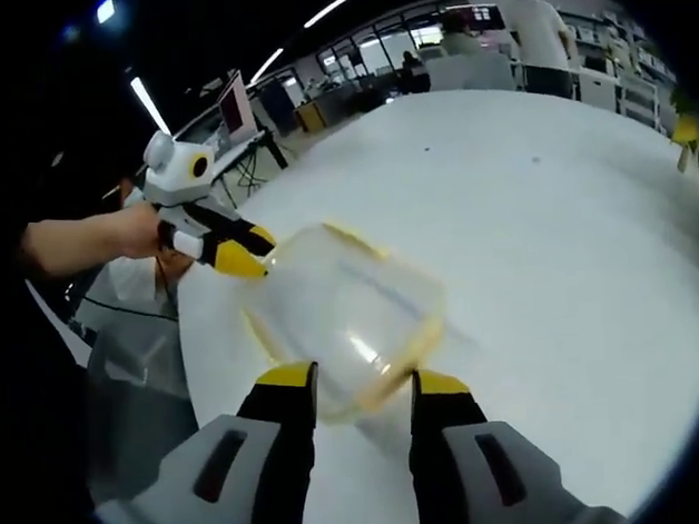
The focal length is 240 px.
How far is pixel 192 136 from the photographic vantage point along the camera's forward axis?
418.8 cm

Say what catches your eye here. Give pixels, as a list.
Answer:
- yellow latch (420, 339)
- clear plastic container (343, 306)

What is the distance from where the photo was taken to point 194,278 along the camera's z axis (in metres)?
0.501

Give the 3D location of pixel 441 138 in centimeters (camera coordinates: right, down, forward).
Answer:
(19.3, -26.4, 42.5)

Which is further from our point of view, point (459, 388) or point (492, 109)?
point (492, 109)

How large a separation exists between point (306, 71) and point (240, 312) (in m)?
6.015

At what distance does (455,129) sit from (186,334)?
711 mm

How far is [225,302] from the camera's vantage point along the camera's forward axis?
359 mm

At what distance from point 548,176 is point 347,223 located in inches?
12.47

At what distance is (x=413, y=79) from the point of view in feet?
11.135

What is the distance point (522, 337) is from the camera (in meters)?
0.145

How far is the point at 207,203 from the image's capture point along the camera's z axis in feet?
0.801

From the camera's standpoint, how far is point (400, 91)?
3826mm

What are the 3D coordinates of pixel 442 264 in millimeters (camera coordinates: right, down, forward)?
(95, 2, 229)

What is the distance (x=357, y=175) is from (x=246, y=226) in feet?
0.899

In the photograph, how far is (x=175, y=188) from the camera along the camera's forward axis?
0.182 meters

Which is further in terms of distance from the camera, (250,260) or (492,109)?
(492,109)

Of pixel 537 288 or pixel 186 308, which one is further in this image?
pixel 186 308
